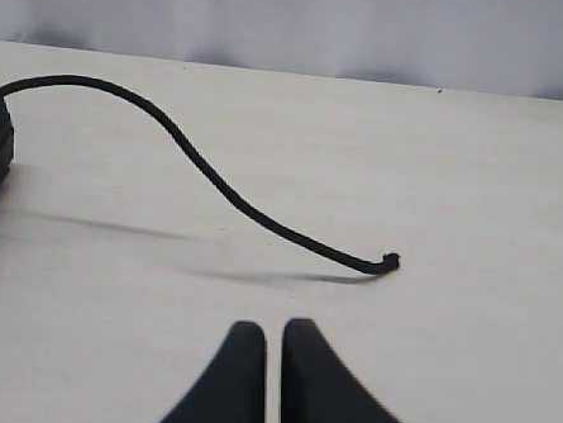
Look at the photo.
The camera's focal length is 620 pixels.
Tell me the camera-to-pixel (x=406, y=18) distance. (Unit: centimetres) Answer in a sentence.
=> The estimated depth of pixel (x=406, y=18) from the camera is 66.7cm.
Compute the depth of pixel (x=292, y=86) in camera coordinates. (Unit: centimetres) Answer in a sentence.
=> The z-distance from the camera to pixel (x=292, y=86) is 67.0cm.
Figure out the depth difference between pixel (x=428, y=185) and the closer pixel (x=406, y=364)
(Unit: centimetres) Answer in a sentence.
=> Pixel (x=428, y=185) is farther from the camera than pixel (x=406, y=364) by 16.8cm.
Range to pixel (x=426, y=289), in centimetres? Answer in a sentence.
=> In camera coordinates, pixel (x=426, y=289) has a depth of 41.6cm.
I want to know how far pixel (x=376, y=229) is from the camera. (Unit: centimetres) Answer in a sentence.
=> Seen from the camera, pixel (x=376, y=229) lies at a depth of 46.6cm.
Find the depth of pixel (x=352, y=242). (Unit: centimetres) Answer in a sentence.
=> In this image, the depth of pixel (x=352, y=242) is roughly 45.0cm.
